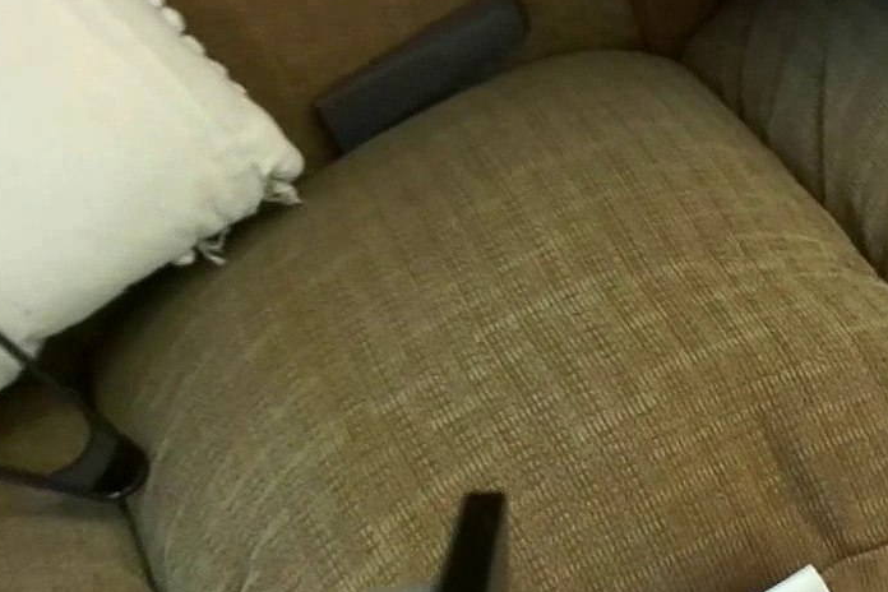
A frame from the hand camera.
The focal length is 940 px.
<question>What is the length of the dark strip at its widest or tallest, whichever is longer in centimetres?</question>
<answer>19 cm</answer>
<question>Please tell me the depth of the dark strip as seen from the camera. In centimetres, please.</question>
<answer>73 cm</answer>
